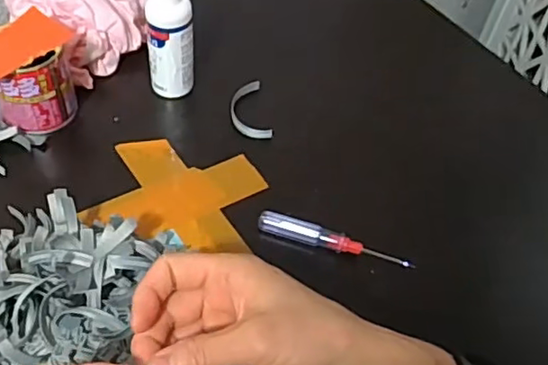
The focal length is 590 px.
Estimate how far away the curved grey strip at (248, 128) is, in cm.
54.2
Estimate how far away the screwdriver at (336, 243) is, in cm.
45.8
